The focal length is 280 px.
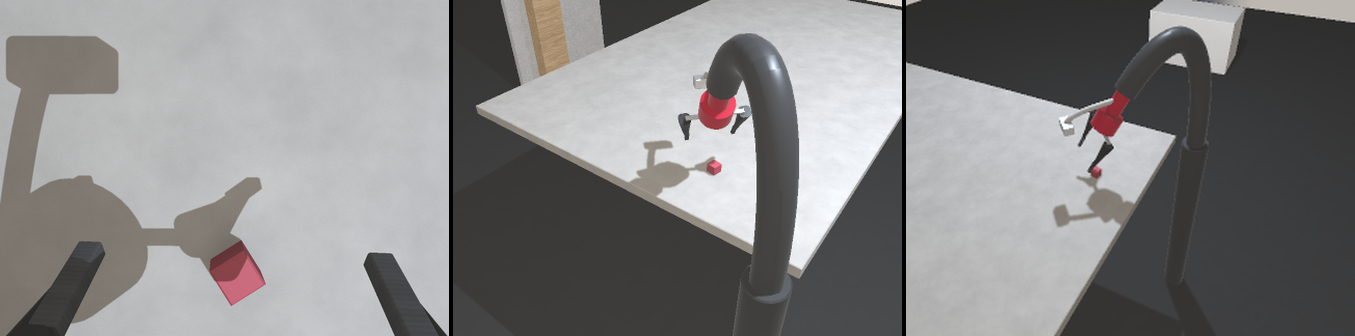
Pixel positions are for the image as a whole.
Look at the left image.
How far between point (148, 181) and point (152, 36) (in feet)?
0.319

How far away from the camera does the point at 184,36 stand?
189 mm

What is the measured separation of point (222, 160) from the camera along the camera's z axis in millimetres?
191

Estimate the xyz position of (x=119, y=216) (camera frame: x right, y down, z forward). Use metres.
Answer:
(-0.071, 0.032, 0.190)

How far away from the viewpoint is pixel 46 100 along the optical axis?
0.188 metres

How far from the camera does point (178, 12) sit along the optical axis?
0.620 feet

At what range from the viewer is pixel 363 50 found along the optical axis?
19.2 cm

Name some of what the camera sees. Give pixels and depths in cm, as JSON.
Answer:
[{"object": "block", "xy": [236, 273], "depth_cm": 16.7}]

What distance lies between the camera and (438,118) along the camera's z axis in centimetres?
19.4

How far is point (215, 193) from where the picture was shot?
0.627 ft

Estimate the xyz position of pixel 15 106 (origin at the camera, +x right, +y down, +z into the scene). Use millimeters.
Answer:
(-139, -41, 188)

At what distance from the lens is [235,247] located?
18.2cm

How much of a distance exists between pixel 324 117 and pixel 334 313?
0.135 m

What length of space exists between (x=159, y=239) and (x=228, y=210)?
0.050 m

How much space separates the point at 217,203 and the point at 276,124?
0.066m
